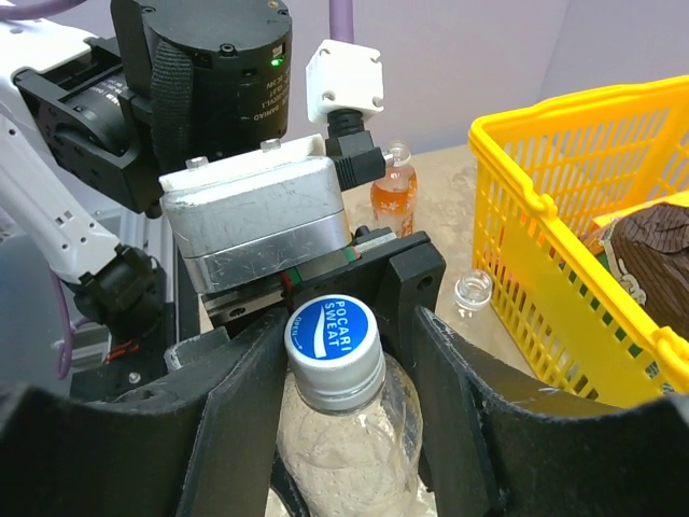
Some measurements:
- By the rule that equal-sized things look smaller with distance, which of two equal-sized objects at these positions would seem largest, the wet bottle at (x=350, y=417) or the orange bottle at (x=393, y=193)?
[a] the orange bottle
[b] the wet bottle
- b
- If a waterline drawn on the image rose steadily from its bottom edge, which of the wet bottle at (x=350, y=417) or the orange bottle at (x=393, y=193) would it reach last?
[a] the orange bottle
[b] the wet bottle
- a
